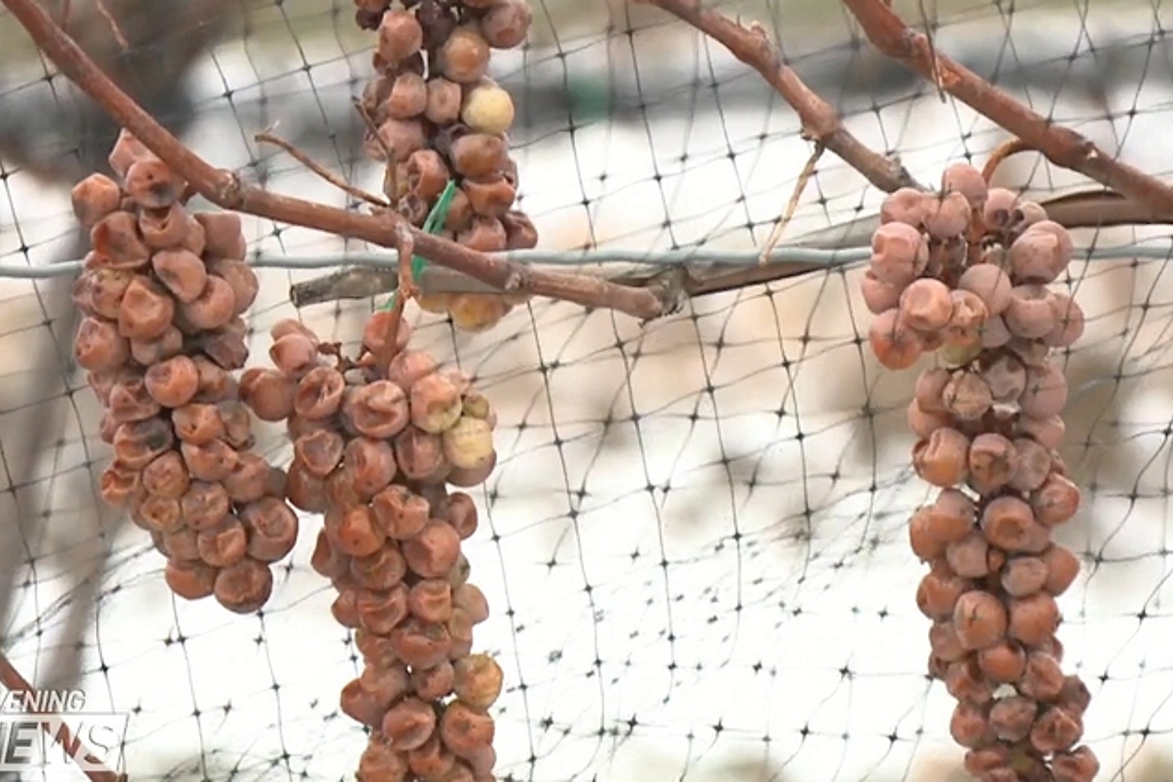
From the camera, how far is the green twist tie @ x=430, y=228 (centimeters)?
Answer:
65.6cm
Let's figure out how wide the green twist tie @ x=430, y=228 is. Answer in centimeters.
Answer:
0.5cm
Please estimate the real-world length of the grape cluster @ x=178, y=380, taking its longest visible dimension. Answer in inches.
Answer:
4.9in
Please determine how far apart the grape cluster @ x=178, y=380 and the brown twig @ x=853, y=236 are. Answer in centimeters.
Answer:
22.5cm
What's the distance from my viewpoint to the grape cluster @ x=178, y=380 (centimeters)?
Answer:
61.5cm
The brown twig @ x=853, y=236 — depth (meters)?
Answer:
0.742m
